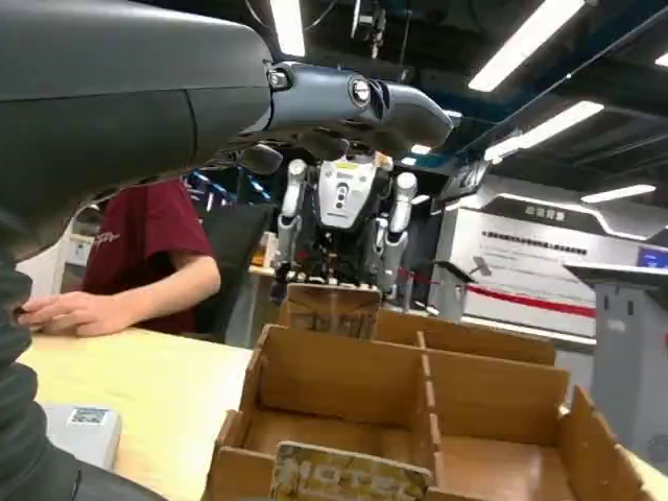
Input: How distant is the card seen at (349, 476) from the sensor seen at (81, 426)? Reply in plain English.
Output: The real-world distance between the sensor seen at (81, 426) and the card seen at (349, 476) is approximately 222 mm.
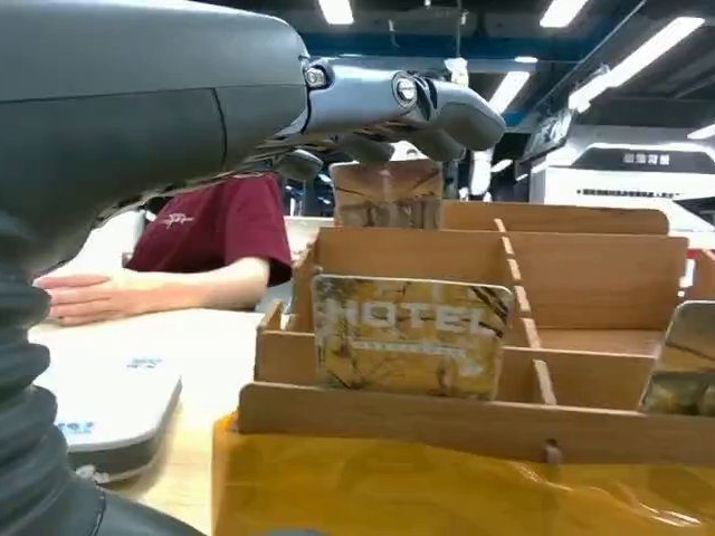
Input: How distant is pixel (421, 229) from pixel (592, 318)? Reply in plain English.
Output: The real-world distance between pixel (592, 318) and pixel (421, 229) is approximately 105 mm.
